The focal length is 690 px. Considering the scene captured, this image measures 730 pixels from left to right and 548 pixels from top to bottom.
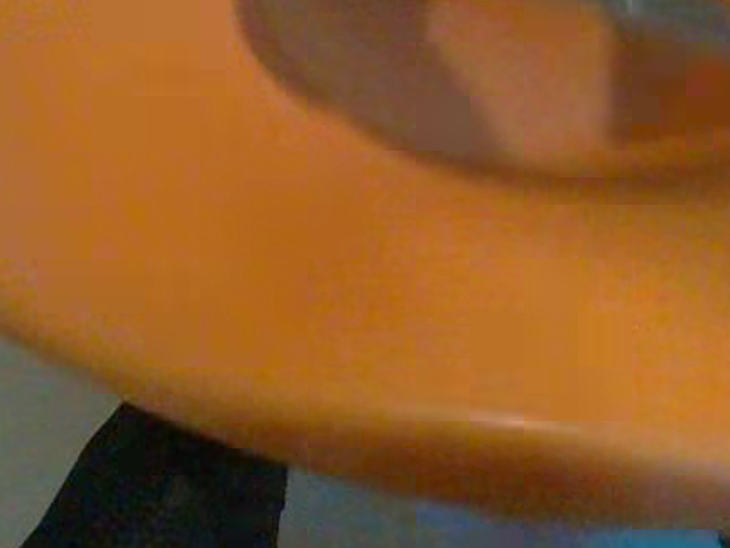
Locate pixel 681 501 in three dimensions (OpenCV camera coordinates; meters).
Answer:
(0.036, 0.026, 0.075)

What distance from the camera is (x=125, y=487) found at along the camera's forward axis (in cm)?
6.6

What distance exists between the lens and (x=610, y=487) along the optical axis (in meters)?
0.078

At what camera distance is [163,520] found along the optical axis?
6.8 cm

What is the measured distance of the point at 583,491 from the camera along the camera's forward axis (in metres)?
0.079

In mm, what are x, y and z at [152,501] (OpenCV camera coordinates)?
(-20, 21, 67)

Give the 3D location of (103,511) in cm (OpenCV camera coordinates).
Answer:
(-2.3, 2.1, 6.4)

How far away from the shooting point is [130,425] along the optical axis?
7.3cm

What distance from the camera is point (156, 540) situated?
0.067 meters

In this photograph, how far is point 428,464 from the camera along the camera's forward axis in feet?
0.270

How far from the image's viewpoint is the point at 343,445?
8.1 cm

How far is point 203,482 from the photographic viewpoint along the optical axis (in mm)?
77
